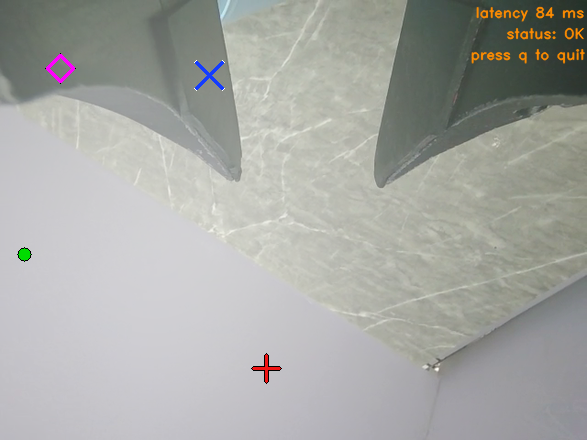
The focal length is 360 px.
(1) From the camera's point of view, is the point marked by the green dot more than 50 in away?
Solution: No.
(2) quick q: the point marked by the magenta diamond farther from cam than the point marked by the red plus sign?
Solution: No.
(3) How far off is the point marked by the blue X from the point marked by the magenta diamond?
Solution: I get 2 in.
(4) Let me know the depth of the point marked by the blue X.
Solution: Depth: 4 in.
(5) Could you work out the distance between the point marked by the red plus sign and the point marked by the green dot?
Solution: The distance is about 17 in.
